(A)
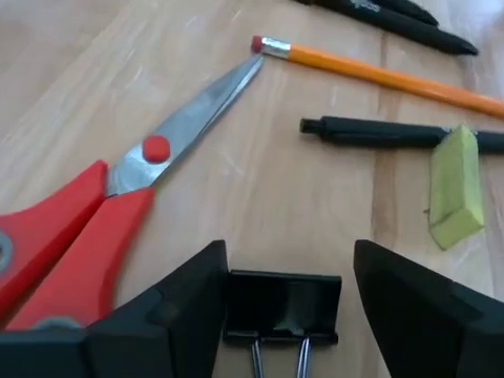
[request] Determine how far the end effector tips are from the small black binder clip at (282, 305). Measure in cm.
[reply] About 2.3 cm.
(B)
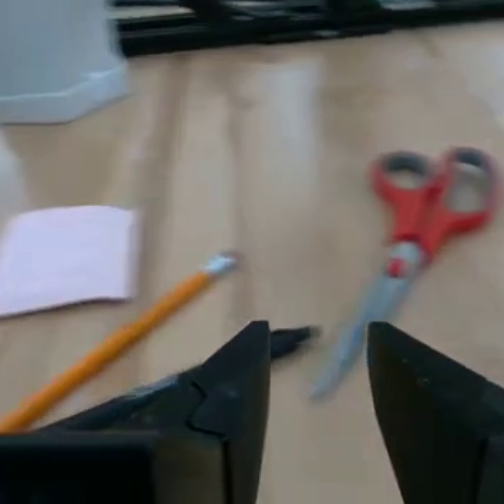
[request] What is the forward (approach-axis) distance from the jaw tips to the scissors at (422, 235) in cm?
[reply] About 13.6 cm.
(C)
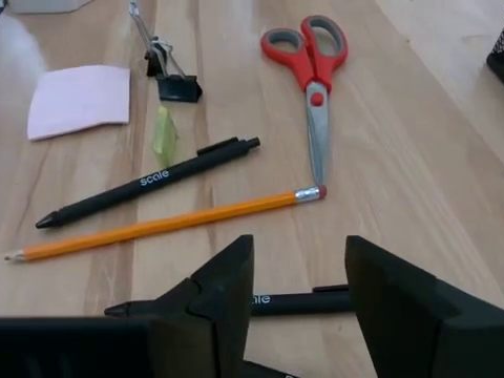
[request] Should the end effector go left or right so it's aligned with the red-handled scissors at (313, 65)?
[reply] Right.
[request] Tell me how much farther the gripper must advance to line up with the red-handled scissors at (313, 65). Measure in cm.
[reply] About 20.7 cm.
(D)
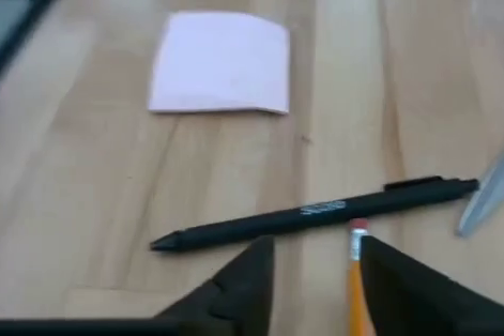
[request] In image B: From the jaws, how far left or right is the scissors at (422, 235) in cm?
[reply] Right 6.7 cm.
